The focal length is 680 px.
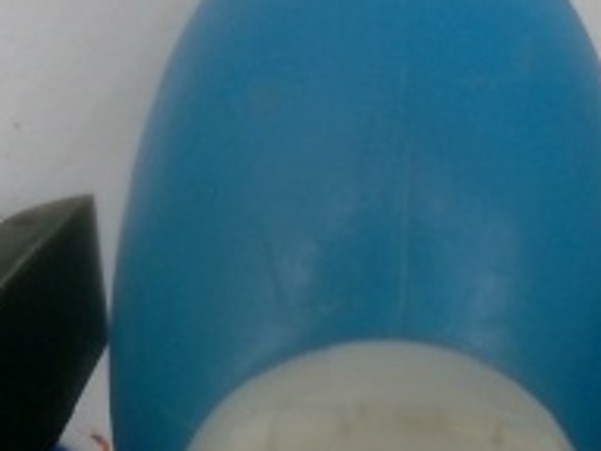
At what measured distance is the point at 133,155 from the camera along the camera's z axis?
22.4 cm

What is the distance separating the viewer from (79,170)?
0.225 metres

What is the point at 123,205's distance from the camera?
0.230m

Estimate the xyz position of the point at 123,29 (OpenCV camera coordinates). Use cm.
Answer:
(-5.5, -6.1, 21.1)

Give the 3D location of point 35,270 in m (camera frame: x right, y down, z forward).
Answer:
(-0.033, 0.006, 0.084)

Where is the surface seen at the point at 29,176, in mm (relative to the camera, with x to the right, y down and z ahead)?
(-91, -16, 226)

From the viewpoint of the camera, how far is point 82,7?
0.689 ft

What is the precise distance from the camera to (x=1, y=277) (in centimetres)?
7.8

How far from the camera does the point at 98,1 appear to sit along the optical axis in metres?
0.209

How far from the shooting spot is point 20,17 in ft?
0.693

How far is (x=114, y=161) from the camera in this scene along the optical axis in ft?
0.736

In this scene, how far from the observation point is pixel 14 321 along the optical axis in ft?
0.259
